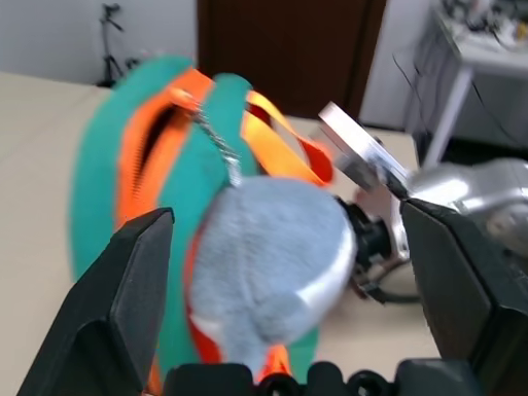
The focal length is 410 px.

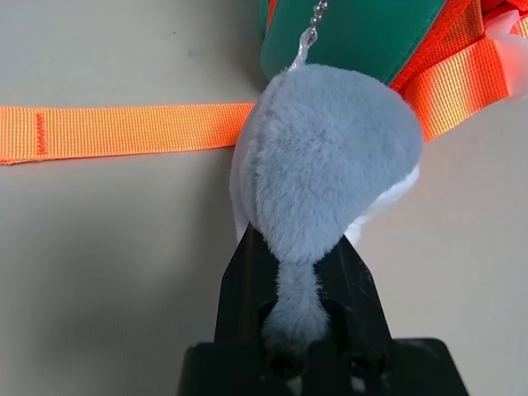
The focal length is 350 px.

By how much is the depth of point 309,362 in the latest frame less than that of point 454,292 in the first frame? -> 1.2 inches
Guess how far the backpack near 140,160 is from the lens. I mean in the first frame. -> 7.5 inches
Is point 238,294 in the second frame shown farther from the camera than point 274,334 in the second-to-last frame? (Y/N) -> N
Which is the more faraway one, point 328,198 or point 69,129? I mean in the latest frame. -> point 69,129
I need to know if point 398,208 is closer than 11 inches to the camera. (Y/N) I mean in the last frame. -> Y
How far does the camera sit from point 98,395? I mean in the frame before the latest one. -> 3.2 inches
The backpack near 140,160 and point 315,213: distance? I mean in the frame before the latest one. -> 3.4 inches
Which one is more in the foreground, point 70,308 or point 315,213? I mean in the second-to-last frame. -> point 70,308
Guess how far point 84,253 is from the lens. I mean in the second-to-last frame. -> 7.5 inches
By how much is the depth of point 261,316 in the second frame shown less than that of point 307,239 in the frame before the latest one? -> 3.9 inches
